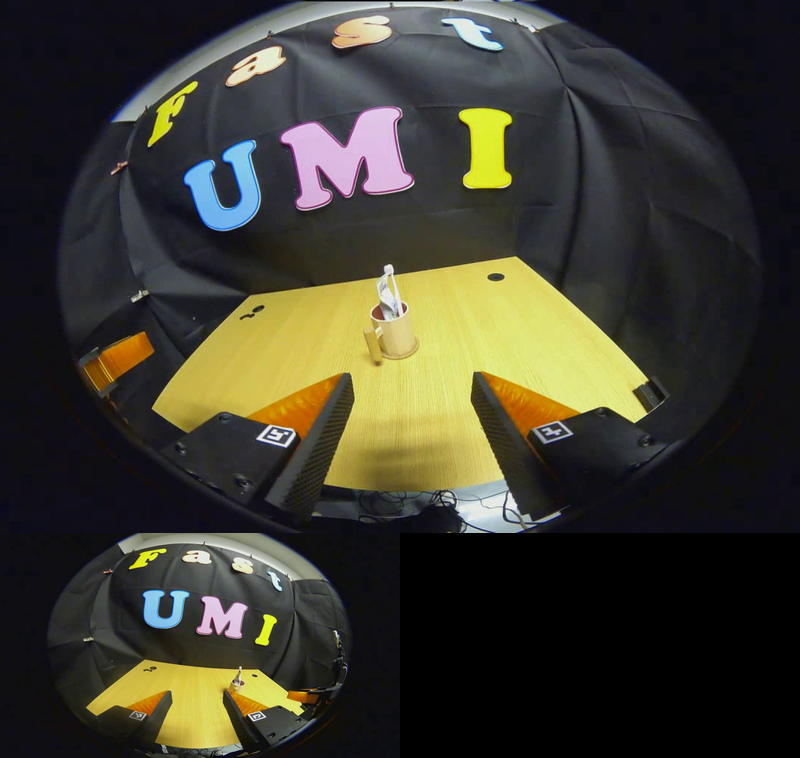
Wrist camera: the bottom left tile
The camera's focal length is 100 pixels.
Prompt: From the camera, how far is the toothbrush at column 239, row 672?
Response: 461 mm

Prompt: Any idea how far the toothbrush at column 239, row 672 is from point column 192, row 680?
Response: 287 mm

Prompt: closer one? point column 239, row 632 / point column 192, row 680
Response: Point column 192, row 680

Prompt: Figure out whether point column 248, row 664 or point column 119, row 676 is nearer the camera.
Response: Point column 119, row 676

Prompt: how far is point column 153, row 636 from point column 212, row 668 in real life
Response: 528 mm

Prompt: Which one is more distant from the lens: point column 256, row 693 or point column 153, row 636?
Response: Point column 153, row 636

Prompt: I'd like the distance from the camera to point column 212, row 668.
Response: 804 mm

